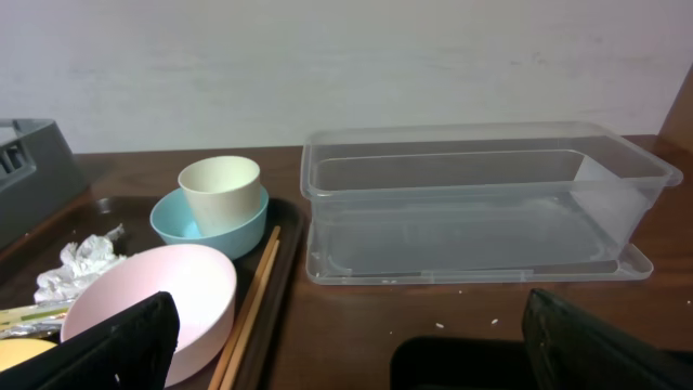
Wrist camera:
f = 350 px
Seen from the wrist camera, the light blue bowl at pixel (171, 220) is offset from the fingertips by 18.1 cm left.
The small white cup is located 30.8 cm from the end effector's fingertips.
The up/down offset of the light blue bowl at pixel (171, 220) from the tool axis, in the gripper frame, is 10.7 cm down.
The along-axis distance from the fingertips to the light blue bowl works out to 24.8 cm.
